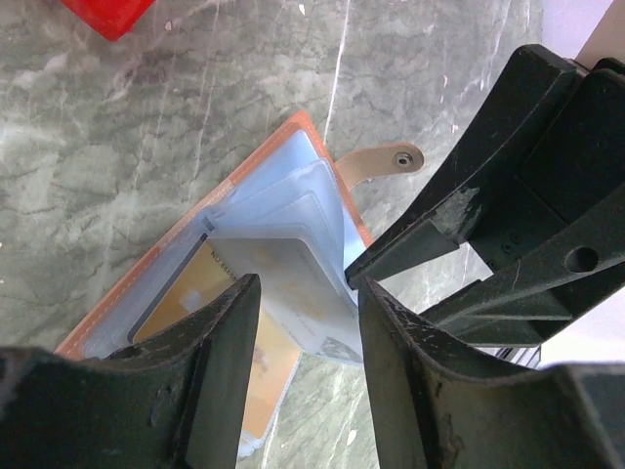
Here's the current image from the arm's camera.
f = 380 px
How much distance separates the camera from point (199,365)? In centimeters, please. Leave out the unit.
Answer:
7.6
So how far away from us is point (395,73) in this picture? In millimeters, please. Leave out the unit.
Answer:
265
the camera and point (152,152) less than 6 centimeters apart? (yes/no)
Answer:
No
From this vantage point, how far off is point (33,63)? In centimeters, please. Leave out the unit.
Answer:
12.3
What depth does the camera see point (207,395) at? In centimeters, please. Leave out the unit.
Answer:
8.1
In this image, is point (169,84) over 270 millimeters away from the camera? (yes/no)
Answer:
No
